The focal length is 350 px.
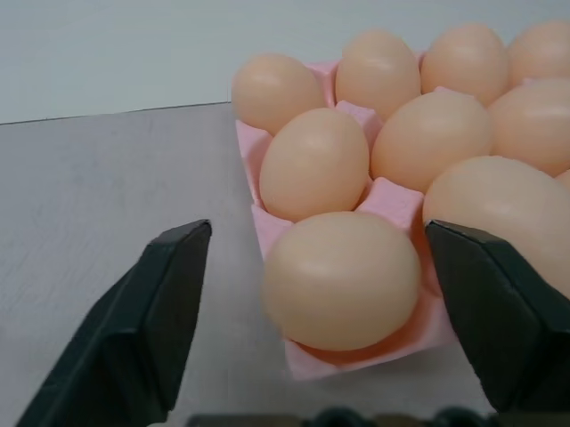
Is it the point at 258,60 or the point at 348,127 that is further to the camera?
the point at 258,60

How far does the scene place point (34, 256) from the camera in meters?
0.130

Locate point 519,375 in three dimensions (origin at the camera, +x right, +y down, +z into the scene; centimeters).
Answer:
(4.4, 3.0, 6.4)

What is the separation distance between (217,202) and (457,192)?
0.094m

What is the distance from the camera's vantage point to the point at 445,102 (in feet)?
0.395

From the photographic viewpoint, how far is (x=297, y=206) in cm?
11.6

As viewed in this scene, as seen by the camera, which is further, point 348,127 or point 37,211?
point 37,211

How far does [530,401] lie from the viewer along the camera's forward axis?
6.4 centimetres

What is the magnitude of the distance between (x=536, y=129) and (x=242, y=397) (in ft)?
0.454

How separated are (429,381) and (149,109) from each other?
7.02 inches

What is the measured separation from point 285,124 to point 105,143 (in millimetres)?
94

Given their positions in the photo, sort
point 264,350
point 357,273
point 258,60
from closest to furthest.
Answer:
point 357,273, point 264,350, point 258,60

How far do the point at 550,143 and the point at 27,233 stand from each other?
0.202m

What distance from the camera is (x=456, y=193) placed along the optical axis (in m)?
0.101

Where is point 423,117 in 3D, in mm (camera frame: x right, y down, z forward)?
(48, -34, 120)

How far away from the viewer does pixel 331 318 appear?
85mm

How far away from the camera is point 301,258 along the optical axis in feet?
0.287

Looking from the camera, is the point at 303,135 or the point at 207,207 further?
the point at 207,207

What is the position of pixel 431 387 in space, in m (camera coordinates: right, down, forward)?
(0.047, 0.055, 0.110)

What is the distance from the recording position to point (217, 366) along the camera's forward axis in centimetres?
11.1

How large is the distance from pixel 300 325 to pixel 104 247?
89 millimetres

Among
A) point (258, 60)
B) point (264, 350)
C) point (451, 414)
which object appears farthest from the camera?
point (258, 60)

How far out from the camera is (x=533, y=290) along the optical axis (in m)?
0.065
